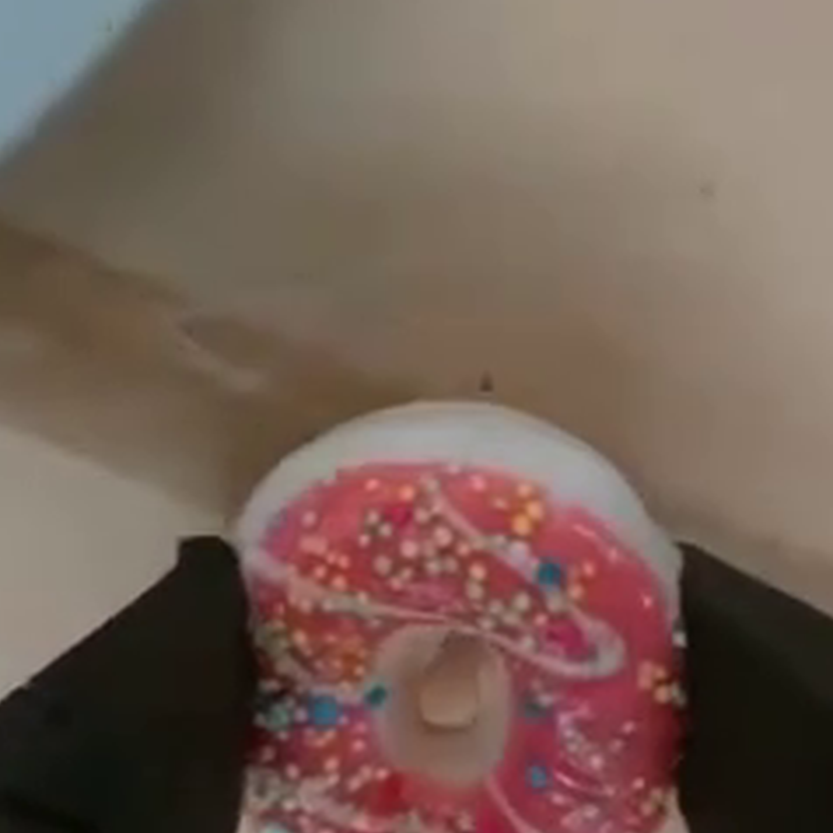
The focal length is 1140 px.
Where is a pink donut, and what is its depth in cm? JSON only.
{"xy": [456, 551], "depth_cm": 9.0}
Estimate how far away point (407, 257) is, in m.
0.111
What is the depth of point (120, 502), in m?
0.119
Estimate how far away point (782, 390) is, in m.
0.119
